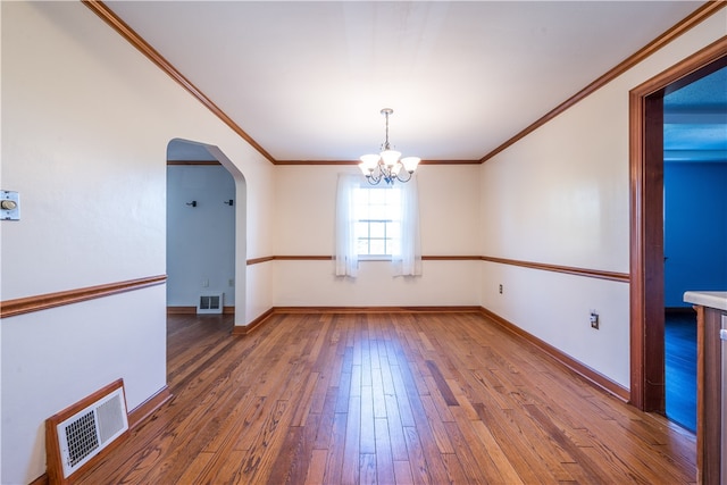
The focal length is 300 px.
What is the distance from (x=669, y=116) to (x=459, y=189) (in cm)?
238

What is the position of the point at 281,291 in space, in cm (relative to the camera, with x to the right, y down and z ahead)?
(-130, 77, 472)

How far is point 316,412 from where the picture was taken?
1.97m

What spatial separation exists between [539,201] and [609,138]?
1.00 m

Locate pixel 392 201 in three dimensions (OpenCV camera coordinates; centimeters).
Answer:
(46, -65, 478)

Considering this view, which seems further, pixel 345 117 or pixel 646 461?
pixel 345 117

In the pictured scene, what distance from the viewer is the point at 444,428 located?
180cm

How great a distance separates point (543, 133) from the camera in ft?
10.1

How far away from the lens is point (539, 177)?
3.19 meters

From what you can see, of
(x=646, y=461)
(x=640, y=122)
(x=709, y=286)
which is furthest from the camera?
(x=709, y=286)

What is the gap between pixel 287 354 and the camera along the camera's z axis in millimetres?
2988

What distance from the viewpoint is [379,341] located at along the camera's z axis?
3398 mm

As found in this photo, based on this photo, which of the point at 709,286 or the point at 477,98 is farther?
the point at 709,286

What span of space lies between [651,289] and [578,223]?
0.76m

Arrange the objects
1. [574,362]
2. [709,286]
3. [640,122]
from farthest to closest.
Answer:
[709,286] > [574,362] > [640,122]

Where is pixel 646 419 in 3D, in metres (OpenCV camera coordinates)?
(1.78, 1.11, 1.89)

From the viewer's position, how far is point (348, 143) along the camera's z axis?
151 inches

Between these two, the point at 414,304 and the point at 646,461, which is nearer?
the point at 646,461

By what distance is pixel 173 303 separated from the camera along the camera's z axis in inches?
182

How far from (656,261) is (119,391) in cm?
342

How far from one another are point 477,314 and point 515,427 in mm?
2950

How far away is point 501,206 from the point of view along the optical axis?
4070 mm

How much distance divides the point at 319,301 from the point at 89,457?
3.30 m
